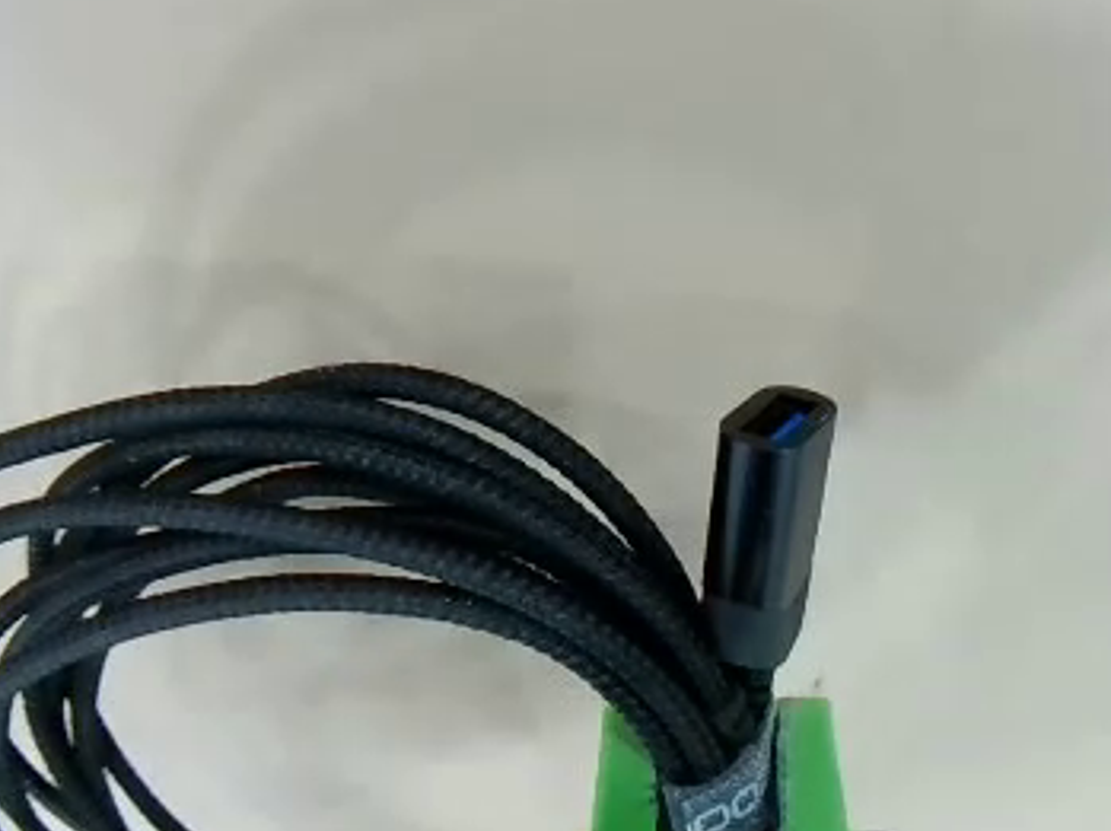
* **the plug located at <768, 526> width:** 12mm.
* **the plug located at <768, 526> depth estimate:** 126mm.
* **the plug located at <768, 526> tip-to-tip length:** 33mm.
